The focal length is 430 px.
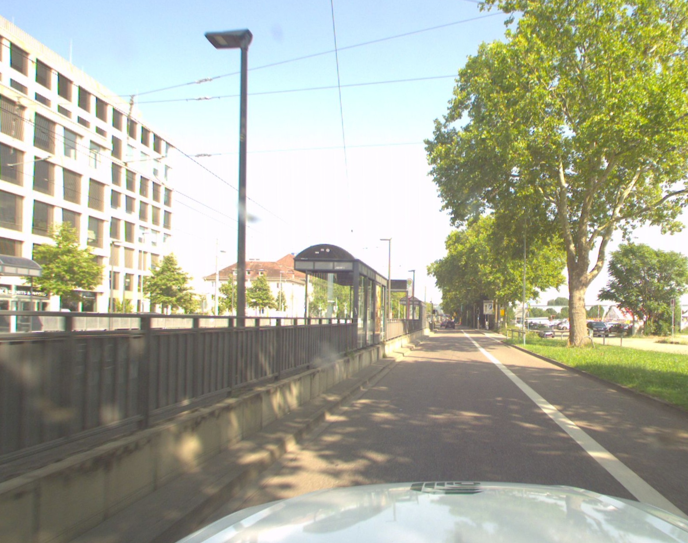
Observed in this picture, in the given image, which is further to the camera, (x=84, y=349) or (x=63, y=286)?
(x=63, y=286)

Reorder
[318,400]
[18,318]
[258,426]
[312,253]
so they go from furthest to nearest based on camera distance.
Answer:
[18,318] → [312,253] → [318,400] → [258,426]

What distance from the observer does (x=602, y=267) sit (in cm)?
2011

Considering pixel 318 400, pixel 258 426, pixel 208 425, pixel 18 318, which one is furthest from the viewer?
pixel 18 318

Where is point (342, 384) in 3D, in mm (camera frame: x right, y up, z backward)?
(7, -2365, -9169)

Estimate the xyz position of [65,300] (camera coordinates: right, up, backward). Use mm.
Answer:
(-21249, -2610, -39658)

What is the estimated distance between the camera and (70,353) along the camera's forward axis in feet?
57.1

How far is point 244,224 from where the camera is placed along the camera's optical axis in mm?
6165

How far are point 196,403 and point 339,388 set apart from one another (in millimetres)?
4248

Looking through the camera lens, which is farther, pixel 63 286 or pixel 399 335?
pixel 63 286

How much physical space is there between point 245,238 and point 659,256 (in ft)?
136

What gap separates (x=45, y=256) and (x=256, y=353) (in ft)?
126

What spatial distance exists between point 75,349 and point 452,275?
49.9 m

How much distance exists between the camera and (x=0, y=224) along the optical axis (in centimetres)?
4206

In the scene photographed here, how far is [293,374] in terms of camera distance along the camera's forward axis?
704 cm

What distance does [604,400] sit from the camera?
6.73m

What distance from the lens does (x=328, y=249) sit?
1259cm

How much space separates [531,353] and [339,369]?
36.2ft

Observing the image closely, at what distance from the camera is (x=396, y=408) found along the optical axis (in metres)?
7.02

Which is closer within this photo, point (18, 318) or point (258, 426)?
point (258, 426)

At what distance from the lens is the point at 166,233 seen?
264ft

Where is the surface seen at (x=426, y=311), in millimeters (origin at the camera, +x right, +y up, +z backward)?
(8584, -3966, -43291)

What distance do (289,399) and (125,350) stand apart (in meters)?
14.1
